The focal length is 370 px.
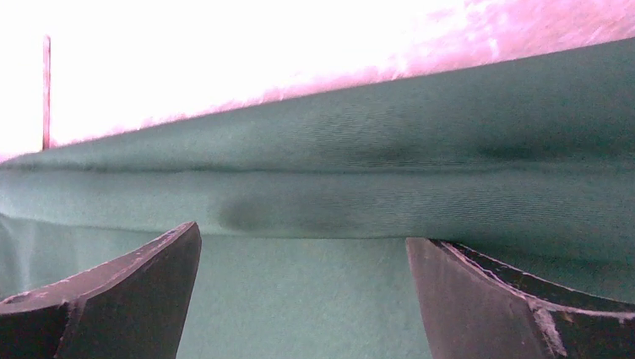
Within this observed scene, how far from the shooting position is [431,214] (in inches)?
5.19

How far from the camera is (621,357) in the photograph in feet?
0.172

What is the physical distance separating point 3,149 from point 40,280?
0.561ft

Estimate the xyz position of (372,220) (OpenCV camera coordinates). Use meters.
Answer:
(0.021, 0.016, 0.143)

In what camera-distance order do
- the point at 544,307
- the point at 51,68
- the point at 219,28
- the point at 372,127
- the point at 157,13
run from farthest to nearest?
the point at 51,68 → the point at 157,13 → the point at 219,28 → the point at 372,127 → the point at 544,307

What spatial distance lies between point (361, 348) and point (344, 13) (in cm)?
15.2

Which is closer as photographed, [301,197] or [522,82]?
[522,82]

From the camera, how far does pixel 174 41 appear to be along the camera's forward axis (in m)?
0.226

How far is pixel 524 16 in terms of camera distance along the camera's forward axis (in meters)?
0.128

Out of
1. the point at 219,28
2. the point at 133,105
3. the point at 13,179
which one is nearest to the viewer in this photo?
the point at 219,28

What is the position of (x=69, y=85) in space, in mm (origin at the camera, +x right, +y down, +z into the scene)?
(-210, -79, 303)

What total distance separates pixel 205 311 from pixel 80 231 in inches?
5.80

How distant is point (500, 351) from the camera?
0.078 m

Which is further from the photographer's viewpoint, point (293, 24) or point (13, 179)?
point (13, 179)

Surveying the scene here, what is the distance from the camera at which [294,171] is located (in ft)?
0.560

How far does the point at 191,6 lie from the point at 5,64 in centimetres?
29.6

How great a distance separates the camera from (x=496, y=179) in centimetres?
12.7

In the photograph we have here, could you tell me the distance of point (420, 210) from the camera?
133 millimetres

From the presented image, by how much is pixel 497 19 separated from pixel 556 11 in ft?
0.057

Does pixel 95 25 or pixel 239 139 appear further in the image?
pixel 95 25

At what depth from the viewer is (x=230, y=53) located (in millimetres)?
202

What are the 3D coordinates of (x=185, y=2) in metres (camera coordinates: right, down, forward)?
(-0.079, -0.106, 0.217)

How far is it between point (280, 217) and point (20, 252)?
0.349 meters
